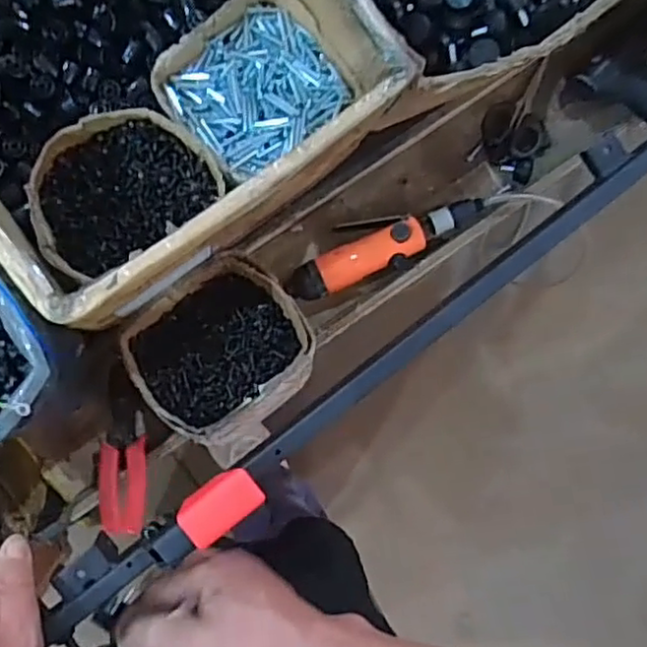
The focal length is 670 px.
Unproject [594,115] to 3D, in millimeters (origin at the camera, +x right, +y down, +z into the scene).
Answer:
(314, -242, 816)

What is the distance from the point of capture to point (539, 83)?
803 mm

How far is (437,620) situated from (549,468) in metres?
0.525

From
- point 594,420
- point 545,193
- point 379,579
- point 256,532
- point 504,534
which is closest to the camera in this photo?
point 545,193

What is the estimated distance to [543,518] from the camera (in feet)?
5.722

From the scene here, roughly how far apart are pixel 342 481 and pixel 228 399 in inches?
31.72

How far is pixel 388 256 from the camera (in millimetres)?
709

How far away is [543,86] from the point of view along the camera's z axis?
31.71 inches

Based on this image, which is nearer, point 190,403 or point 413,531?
point 190,403

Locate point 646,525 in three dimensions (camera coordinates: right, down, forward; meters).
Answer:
(0.762, 0.480, 1.644)

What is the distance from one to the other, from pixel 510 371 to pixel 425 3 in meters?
1.010

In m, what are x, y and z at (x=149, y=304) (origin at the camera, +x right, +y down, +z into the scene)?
(-0.167, -0.018, 0.632)

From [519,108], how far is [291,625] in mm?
610

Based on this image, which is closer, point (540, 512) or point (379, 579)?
point (379, 579)

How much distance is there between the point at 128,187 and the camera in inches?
24.02

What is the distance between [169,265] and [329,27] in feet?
0.877

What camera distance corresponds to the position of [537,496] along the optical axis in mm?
1764

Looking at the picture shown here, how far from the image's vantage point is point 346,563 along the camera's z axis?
3.187 feet

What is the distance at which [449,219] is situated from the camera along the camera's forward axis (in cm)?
71.6

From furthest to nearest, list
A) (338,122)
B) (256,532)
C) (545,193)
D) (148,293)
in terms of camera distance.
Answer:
(256,532)
(545,193)
(148,293)
(338,122)

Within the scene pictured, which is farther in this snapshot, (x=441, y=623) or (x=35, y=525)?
(x=441, y=623)

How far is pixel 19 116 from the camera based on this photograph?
1.976ft

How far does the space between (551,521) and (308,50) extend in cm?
145.9
